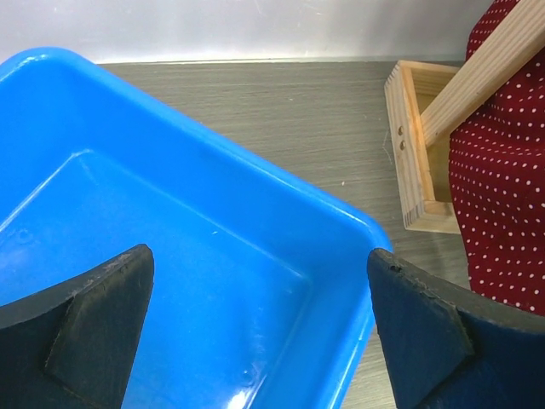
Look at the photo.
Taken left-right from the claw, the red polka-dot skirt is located 19.6 cm right.
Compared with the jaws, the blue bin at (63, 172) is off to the left.
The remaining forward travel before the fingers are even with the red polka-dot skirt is 11.0 cm.
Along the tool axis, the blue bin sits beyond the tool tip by 21.7 cm.
